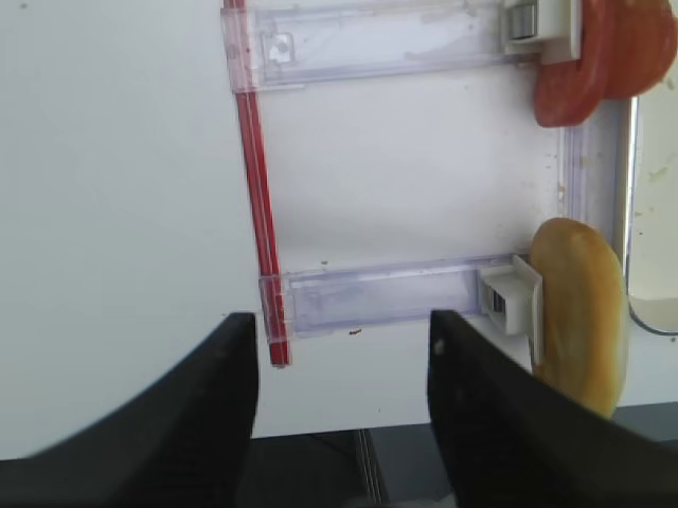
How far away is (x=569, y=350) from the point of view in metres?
0.217

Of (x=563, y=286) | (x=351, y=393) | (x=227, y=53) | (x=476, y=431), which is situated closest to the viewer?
(x=476, y=431)

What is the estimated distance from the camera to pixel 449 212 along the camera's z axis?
0.282 meters

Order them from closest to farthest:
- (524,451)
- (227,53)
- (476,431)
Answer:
(524,451), (476,431), (227,53)

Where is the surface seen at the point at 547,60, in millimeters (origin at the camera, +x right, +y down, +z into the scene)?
(96, -79, 244)

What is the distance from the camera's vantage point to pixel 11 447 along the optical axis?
314 mm

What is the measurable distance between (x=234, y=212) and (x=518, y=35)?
0.164 meters

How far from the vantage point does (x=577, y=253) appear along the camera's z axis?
0.699 feet

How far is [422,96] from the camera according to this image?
265 mm

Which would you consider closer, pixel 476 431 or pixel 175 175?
pixel 476 431

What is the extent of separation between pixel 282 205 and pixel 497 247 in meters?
0.121

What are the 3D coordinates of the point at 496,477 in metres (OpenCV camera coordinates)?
(0.022, 0.036, 0.076)

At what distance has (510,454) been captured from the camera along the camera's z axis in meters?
0.070

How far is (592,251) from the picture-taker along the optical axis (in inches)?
8.21

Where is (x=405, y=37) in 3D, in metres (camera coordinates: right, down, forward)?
(0.032, -0.095, 0.258)

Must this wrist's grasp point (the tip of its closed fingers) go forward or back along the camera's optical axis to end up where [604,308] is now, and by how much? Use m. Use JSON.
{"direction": "forward", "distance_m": 0.077}

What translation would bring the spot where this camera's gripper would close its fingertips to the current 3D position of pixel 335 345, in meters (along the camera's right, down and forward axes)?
(-0.004, 0.040, 0.181)

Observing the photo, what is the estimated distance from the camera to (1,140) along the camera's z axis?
0.875 ft

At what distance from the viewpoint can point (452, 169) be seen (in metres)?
0.276

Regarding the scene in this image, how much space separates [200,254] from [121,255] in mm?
43

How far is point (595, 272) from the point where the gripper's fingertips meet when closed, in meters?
0.129

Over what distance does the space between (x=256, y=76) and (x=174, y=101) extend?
4.4 centimetres

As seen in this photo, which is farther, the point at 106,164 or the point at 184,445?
the point at 106,164

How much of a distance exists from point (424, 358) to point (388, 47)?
175 mm

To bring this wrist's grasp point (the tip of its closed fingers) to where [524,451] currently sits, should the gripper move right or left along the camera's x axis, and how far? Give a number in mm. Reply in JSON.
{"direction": "right", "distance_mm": 22}

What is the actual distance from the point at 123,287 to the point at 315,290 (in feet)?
0.348

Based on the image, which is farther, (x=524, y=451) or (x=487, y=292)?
(x=487, y=292)
